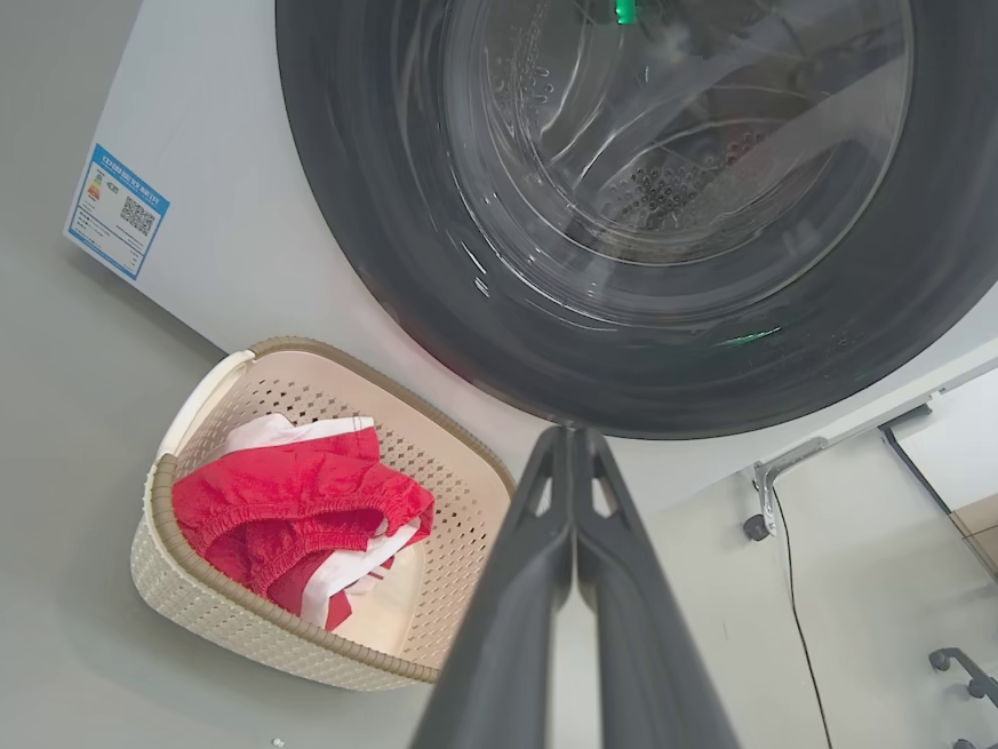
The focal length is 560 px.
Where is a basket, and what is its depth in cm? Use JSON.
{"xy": [294, 377], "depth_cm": 46.1}
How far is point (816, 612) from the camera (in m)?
1.237
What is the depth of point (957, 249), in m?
0.334
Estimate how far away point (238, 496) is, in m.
0.379
